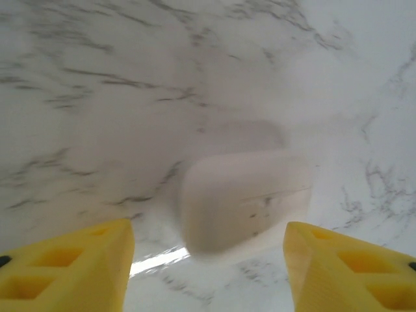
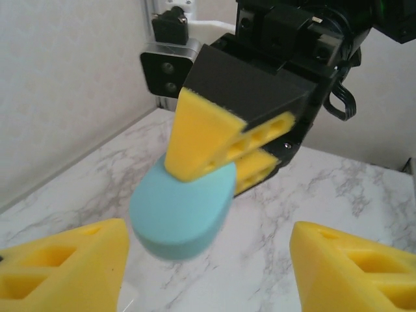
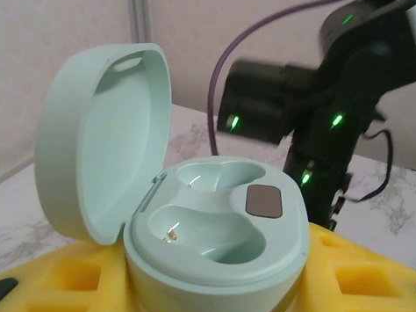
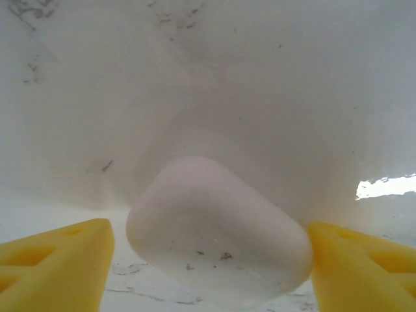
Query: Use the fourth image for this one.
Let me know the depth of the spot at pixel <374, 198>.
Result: Maybe 84 mm.
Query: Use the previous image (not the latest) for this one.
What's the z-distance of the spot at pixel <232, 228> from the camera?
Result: Roughly 74 mm from the viewpoint.
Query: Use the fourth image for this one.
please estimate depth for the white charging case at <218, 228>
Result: Close to 74 mm.
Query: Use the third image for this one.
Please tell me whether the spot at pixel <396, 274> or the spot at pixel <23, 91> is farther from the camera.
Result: The spot at pixel <23, 91> sits farther back.
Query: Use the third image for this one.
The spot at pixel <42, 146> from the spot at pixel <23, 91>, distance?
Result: I'd say 640 mm.
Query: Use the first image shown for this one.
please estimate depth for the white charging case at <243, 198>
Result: I'd say 89 mm.
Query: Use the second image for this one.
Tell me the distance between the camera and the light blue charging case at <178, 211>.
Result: Estimated at 105 mm.
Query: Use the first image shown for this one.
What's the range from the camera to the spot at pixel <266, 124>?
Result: I'd say 115 mm.
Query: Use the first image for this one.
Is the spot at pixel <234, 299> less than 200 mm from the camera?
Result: yep
